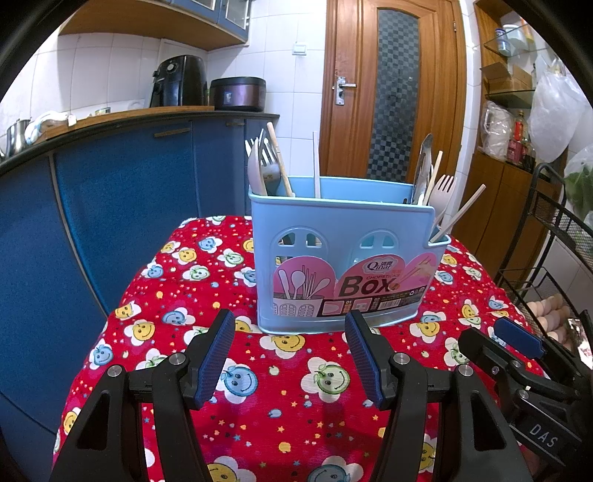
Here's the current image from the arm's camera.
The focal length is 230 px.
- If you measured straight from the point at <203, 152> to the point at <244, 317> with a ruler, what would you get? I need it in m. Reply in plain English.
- ~0.675 metres
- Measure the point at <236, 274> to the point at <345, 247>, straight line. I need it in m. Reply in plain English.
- Somewhere around 0.176 metres.
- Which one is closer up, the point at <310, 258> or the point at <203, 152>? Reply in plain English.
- That would be the point at <310, 258>.
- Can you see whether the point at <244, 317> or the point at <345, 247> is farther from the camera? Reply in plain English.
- I'd go with the point at <244, 317>.
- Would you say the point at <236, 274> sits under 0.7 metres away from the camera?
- Yes
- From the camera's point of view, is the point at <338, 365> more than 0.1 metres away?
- Yes
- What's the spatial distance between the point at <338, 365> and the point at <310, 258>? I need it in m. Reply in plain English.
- 0.095 metres or so.
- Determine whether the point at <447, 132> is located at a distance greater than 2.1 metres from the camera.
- No
